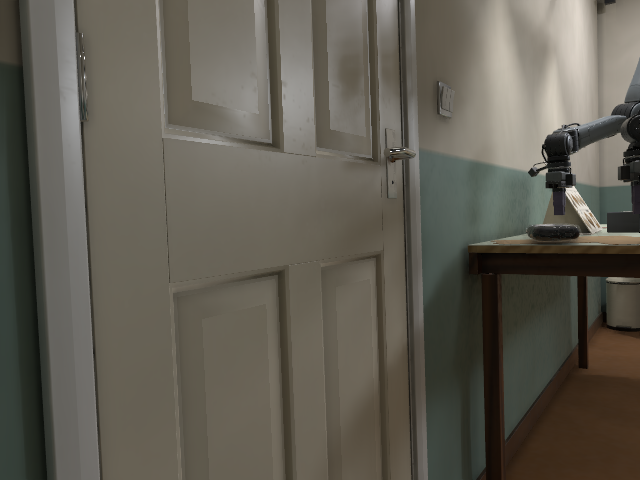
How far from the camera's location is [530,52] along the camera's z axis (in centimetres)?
224.3

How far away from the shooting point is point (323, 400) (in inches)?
36.88

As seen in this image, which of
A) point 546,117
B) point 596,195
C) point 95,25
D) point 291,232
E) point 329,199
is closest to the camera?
point 95,25

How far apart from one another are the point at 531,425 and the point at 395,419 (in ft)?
4.173

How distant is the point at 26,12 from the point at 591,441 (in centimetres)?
225.0

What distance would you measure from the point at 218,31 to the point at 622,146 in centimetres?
408.4

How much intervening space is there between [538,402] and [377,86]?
1.749 meters

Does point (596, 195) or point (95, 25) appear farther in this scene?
point (596, 195)

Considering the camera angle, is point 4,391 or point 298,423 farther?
point 298,423

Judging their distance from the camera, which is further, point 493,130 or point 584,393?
point 584,393

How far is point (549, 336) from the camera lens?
99.71 inches

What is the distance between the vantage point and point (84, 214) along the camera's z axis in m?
0.550

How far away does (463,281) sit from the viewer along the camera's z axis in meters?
1.539

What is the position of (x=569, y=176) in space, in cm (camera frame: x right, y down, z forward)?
(76.5, -19.5, 163.0)

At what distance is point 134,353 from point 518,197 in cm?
177.8

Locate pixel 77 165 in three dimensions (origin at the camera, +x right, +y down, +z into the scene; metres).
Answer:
(-0.247, -0.076, 0.543)

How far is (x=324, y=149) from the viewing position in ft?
3.164

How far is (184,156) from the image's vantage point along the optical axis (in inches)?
26.66

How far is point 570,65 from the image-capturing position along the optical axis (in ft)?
10.029

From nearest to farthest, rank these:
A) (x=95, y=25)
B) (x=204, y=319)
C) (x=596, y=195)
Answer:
(x=95, y=25), (x=204, y=319), (x=596, y=195)

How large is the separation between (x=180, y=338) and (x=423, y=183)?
0.801 metres

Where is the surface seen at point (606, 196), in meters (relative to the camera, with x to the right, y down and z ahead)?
(2.197, -0.334, 4.079)

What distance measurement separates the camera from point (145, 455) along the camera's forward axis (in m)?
0.625
